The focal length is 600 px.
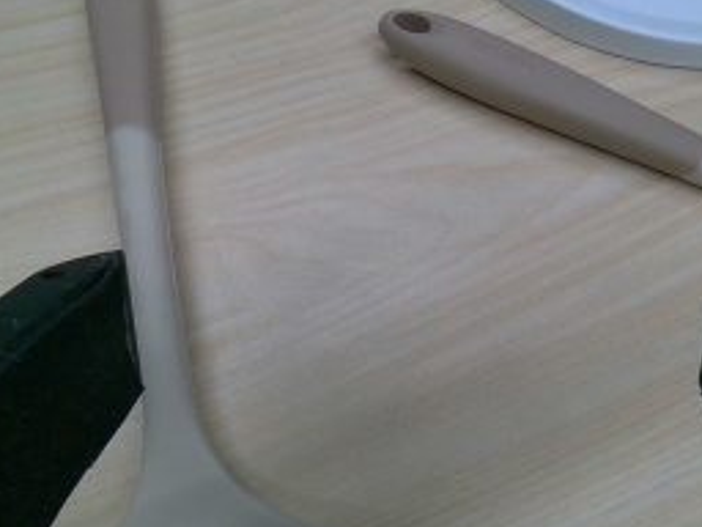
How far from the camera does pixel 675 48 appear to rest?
214 millimetres

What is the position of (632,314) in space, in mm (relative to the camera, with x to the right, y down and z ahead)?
(88, 16, 182)

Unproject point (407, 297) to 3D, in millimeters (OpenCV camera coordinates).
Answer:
(18, 11, 184)

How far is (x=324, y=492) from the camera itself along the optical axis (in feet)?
0.530

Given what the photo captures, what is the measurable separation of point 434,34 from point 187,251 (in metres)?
0.111

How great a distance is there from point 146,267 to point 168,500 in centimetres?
6.3

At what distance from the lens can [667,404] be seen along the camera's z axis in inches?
6.70

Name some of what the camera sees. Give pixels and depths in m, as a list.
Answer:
- slotted spatula [563, 91]: 0.198 m
- spoon [146, 220]: 0.175 m

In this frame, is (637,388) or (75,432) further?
(637,388)

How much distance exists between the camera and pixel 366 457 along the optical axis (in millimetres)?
165

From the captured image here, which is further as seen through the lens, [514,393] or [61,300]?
[514,393]

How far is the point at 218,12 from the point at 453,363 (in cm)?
15.9

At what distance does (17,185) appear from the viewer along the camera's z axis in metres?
0.200

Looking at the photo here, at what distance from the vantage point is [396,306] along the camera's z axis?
0.183m

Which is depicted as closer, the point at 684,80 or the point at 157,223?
the point at 157,223

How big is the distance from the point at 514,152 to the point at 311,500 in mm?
131

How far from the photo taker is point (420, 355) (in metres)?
0.177

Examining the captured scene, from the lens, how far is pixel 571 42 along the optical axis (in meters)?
0.225
